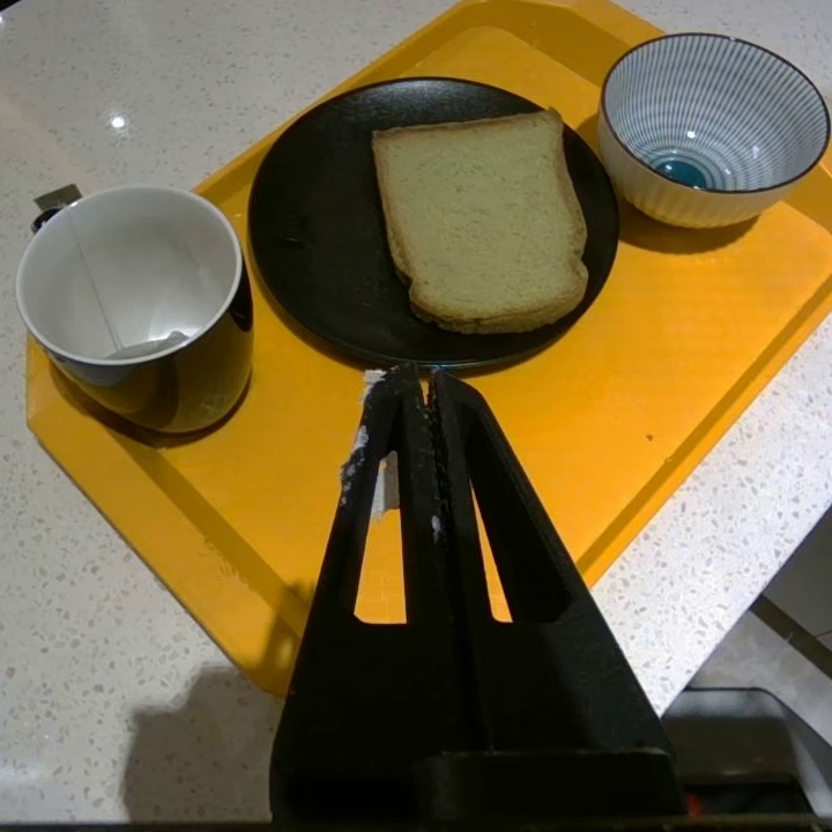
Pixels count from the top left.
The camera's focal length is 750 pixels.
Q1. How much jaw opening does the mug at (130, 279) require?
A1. The mug at (130, 279) measures 91 millimeters across.

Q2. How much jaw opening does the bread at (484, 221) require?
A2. The bread at (484, 221) measures 103 millimeters across.

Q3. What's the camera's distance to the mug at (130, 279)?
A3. The camera is separated from the mug at (130, 279) by 349 millimeters.

